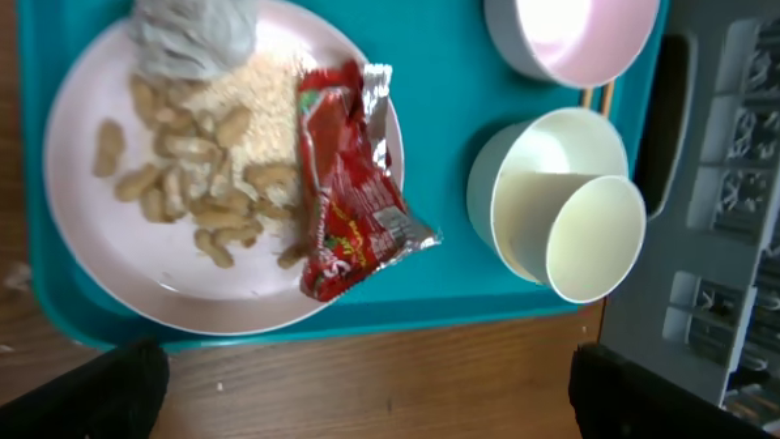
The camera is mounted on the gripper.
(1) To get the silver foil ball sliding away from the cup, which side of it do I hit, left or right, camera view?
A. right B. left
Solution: A. right
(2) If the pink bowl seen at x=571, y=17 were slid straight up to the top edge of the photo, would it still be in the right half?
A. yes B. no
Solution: A. yes
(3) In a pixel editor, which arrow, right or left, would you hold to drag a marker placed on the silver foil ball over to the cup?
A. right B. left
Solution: A. right
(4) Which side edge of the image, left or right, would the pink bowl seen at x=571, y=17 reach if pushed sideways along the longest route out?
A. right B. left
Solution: B. left
